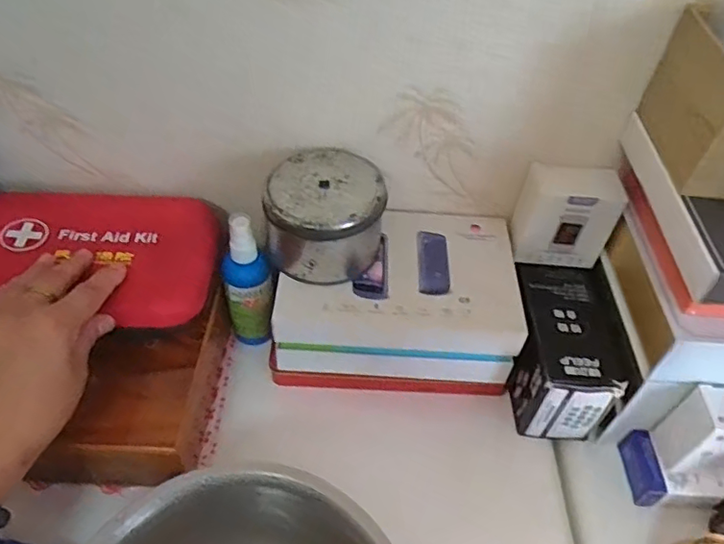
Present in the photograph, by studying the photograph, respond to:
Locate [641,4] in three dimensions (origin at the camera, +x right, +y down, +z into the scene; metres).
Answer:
(0.186, -0.178, 0.379)

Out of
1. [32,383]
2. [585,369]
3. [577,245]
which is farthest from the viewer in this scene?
[577,245]

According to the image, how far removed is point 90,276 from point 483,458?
0.371 metres

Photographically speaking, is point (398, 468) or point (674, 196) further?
point (398, 468)

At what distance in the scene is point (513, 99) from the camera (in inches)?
16.78

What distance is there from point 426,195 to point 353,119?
3.55 inches

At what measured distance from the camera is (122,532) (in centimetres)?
35.1

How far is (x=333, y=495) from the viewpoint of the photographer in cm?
36.8

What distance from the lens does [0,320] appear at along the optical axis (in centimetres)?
34.0

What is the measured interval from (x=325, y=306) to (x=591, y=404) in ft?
0.714

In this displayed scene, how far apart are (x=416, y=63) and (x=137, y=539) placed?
37.1cm

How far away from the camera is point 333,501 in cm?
36.2

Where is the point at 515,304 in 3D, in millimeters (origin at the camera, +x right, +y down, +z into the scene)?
(119, 25, 441)

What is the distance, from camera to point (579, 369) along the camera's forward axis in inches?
16.86

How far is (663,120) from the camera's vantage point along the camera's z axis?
1.296ft

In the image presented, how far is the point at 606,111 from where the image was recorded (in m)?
0.428

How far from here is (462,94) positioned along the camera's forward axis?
16.72 inches

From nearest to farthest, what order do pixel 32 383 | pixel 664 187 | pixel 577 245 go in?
pixel 32 383
pixel 664 187
pixel 577 245

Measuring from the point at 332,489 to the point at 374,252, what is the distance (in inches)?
7.21

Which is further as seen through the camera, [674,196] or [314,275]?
[314,275]

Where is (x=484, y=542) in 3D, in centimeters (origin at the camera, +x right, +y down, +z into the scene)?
(9.7, 21.5, 45.2)

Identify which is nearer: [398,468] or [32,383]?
[32,383]

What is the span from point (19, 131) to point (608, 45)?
44.2cm
